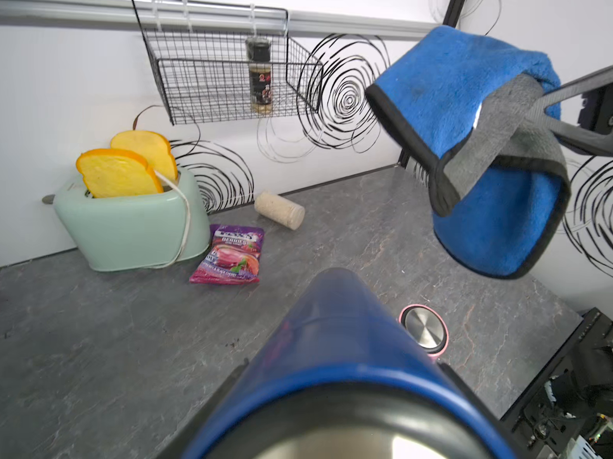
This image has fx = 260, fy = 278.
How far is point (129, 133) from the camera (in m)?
0.493
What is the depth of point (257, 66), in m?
0.431
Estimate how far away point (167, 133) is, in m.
0.569
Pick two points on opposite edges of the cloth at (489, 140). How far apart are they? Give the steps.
True size ≈ 20.4 cm
Edges: (433, 30), (544, 248)
Apparent size = sqrt((544 - 433)^2 + (248 - 30)^2) = 245 px
